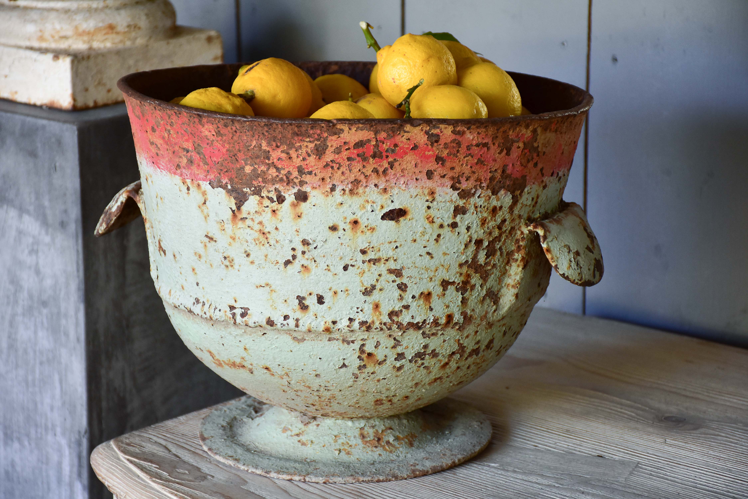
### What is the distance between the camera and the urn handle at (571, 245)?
102.4 cm

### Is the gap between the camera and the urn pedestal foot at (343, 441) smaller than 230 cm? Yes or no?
yes

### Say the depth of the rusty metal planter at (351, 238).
97.6 cm

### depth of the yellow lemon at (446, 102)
101.0 cm

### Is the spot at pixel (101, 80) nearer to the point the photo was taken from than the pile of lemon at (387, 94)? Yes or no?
no

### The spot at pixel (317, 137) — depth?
94.8 cm

